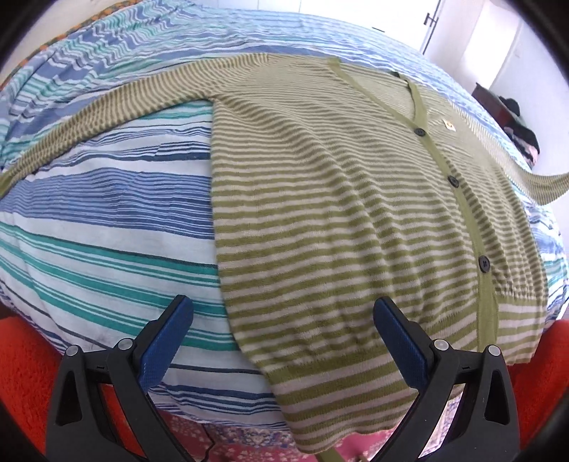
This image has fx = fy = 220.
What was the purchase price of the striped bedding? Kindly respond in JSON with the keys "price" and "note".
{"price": null, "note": "The purchase price cannot be determined from the photo."}
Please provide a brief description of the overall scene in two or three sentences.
A striped, long-sleeved garment with dark buttons is spread out over bedding patterned with blue, white and green stripes. Red fabric is visible at the lower left and right, and two blue-grey gripper fingers reach in from the bottom of the view.
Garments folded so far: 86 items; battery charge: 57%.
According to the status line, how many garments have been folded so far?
86 items
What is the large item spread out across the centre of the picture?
A striped, buttoned cardigan.
Could you estimate how far the point at [177, 288] is from the camera?
10.1 cm
Could you estimate how far the striped cardigan located at [356, 220] is from the camera?
12.1 cm
